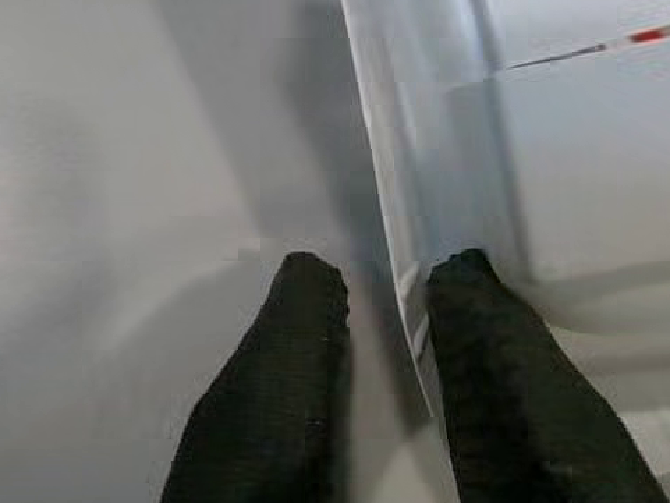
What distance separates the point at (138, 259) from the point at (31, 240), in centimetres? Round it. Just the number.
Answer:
2
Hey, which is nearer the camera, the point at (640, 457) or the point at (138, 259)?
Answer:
point at (640, 457)
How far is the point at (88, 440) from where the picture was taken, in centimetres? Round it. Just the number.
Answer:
9
